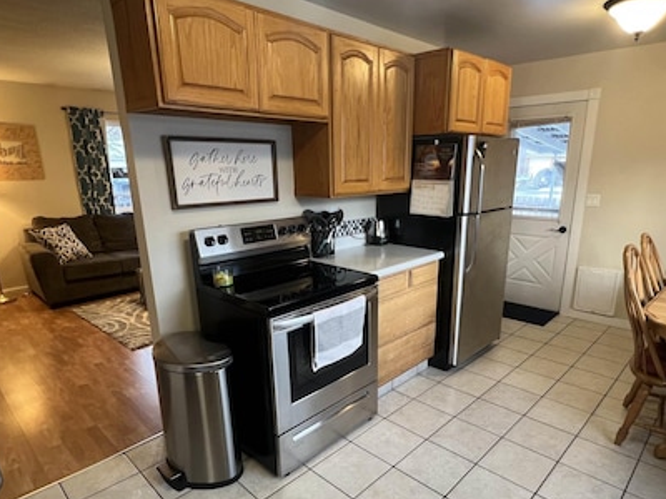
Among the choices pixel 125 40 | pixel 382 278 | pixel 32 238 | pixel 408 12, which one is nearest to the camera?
pixel 125 40

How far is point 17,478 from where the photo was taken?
2013 mm

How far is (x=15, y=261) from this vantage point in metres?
5.14

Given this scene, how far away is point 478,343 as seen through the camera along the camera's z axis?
307 cm

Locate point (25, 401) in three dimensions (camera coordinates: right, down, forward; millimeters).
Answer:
(-1945, 984, 2703)

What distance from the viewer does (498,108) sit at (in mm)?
3104

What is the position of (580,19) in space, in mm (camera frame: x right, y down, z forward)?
(1632, -1492, 2865)

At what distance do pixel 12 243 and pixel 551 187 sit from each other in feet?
19.3

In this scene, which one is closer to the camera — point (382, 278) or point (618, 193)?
point (382, 278)

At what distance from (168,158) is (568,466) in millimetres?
2465

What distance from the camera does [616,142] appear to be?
357 centimetres

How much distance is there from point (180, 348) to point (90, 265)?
3.34 m

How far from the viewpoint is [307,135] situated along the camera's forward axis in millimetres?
2505

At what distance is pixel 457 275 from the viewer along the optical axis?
109 inches

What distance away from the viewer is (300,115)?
219cm

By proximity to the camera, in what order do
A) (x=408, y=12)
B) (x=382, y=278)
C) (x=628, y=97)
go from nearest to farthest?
(x=382, y=278)
(x=408, y=12)
(x=628, y=97)

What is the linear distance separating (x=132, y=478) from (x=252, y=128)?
188 cm

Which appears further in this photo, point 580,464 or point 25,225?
point 25,225

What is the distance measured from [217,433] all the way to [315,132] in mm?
1650

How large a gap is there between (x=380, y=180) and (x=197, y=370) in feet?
5.13

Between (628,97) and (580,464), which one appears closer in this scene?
(580,464)

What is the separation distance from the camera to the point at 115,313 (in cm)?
433

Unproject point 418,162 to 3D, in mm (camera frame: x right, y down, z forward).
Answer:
(581, -565, 2869)
